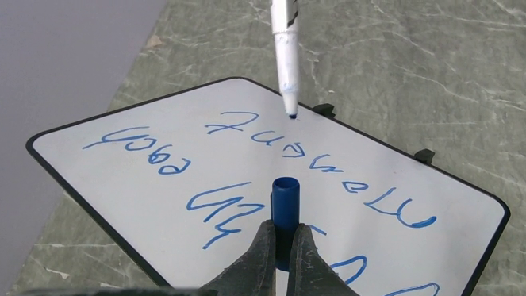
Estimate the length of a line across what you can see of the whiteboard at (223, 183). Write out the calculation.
Actual size ~ 44.5 cm
Edge pixels: (47, 171), (503, 203)
Size in pixels = sqrt((503 - 47)**2 + (203 - 171)**2) = 457 px
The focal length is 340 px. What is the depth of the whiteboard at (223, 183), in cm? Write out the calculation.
Distance from the camera = focal length * actual size / size in pixels = 340 * 44.5 / 457 = 33.1 cm
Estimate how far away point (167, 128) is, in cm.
39.1
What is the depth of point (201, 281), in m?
0.242
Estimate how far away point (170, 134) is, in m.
0.380
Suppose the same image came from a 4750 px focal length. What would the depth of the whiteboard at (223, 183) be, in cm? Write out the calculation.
Distance from the camera = focal length * actual size / size in pixels = 4750 * 44.5 / 457 = 462.5 cm
